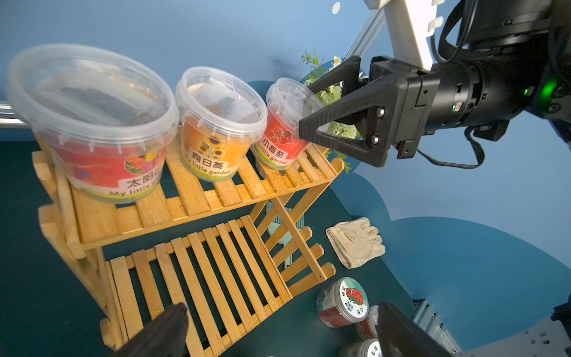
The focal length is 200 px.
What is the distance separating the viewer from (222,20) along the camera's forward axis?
0.406 m

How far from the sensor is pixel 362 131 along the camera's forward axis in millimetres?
197

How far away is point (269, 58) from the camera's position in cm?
52.7

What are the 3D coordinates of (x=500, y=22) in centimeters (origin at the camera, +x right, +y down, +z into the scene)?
(16.7, -12.3, 15.4)

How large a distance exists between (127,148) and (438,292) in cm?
82.2

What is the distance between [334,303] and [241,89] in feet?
1.347

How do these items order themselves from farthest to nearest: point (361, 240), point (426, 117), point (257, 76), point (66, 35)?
point (361, 240), point (257, 76), point (66, 35), point (426, 117)

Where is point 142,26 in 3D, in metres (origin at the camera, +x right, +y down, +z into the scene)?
(-0.244, -0.275, 0.351)

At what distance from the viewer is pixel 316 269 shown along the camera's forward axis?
0.356m

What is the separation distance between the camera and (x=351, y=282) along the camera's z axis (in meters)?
0.443

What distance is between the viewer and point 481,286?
0.541 m

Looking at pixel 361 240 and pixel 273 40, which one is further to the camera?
pixel 361 240

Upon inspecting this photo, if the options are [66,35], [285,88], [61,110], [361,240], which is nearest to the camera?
[61,110]

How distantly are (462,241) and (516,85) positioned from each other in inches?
21.23

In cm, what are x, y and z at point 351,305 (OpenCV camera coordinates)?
(14.2, 21.2, 41.0)

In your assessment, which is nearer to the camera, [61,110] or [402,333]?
[402,333]

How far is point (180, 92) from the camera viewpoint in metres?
0.136

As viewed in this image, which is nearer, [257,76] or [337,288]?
[337,288]

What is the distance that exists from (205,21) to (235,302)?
0.511 meters

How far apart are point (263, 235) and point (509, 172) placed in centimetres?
59.4

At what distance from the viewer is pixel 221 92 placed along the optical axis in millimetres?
161

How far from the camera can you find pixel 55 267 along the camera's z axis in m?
0.303
